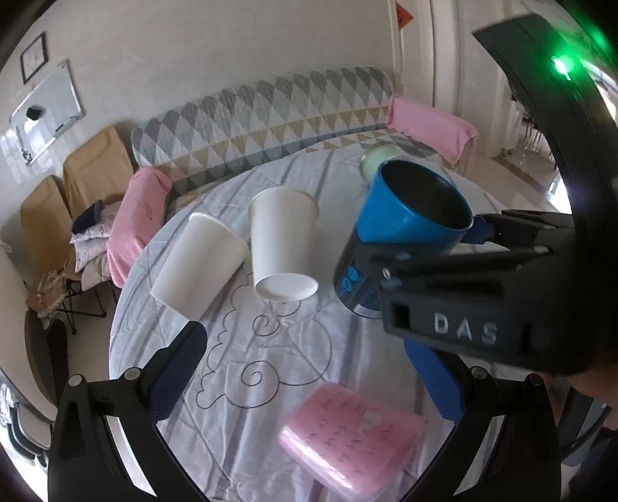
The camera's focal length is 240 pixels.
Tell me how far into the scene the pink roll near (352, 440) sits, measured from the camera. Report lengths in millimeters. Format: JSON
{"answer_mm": 88}
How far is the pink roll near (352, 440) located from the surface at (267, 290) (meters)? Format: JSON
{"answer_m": 0.138}
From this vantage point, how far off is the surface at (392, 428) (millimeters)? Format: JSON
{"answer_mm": 89}
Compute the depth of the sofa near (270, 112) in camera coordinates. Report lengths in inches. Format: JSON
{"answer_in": 42.7}
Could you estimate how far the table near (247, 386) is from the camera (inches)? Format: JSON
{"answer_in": 6.4}
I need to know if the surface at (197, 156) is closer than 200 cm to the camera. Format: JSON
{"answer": true}
